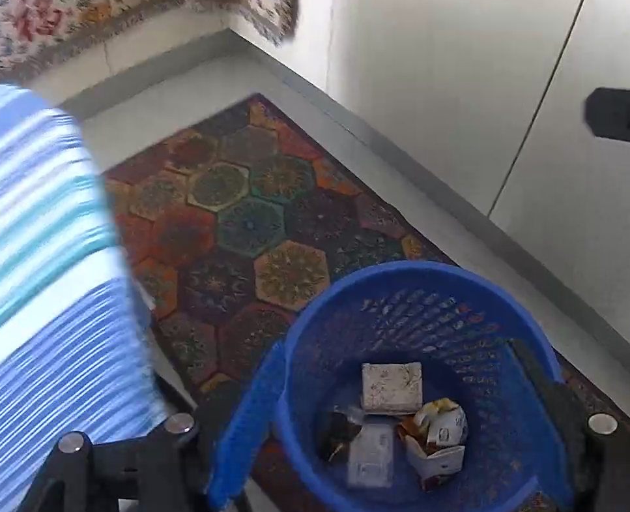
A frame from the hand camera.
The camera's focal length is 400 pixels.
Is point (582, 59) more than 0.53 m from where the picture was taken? no
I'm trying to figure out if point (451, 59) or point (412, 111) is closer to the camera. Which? point (451, 59)
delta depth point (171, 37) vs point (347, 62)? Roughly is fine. 0.22 m
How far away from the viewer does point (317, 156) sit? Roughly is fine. 0.79 m
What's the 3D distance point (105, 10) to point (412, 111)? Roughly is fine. 0.71 m
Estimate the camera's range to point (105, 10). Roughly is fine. 0.67 m
